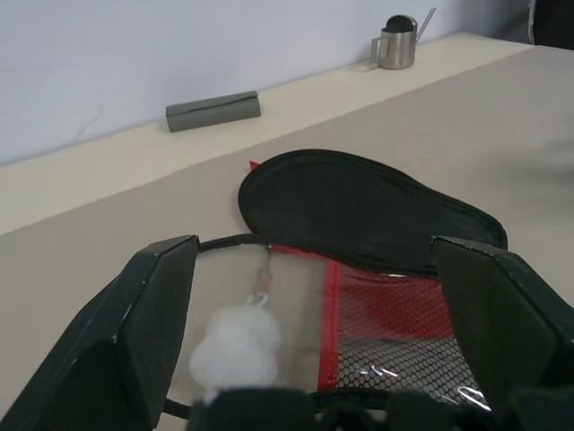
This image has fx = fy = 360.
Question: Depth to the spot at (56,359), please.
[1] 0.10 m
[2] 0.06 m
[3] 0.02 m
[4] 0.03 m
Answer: 2

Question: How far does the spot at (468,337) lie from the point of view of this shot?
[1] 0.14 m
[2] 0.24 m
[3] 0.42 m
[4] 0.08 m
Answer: 4

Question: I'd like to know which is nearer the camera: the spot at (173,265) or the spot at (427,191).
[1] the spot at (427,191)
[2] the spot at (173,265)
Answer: 2

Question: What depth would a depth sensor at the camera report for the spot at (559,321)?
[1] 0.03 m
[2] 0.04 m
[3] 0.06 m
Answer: 3

